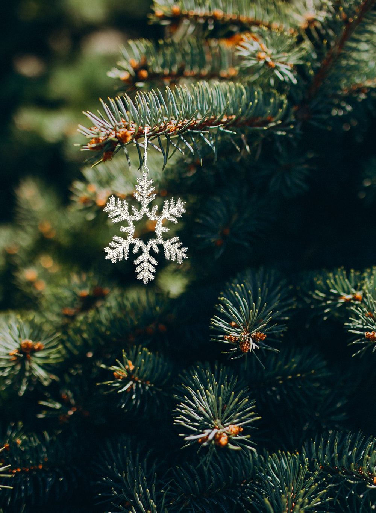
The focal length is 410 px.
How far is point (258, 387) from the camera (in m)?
0.36
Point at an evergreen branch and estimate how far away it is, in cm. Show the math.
Location: (182, 114)
Edges: (79, 129), (284, 100)
Span in the image = √((284 - 79)² + (129 - 100)²) = 207 px
True span ≈ 17.1 cm
Depth = focal length · true span / span in the image = 410 · 17.1 / 207 = 33.9 cm
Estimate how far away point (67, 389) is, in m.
0.39
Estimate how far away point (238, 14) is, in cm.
42.1
